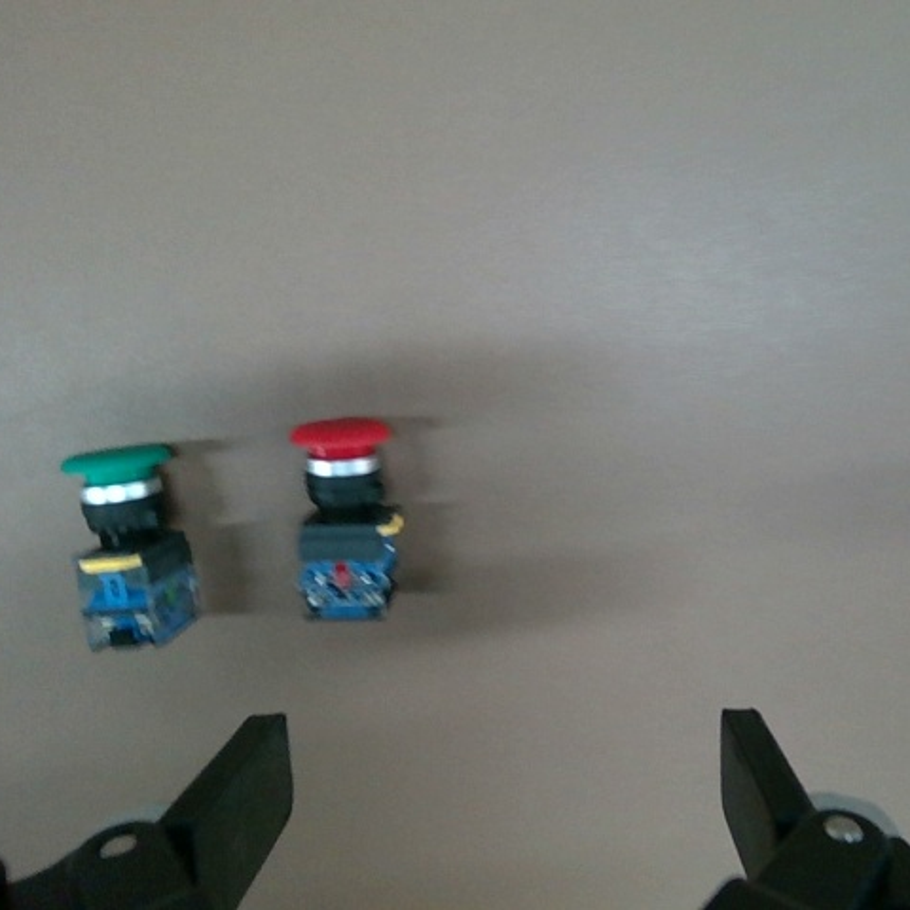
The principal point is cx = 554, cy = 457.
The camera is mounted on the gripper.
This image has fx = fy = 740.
What is the position of the green-capped button relative to the gripper's fingertip point, as x, y, z in m with camera axes x right, y down, z forward?
(-0.156, -0.058, 0.126)
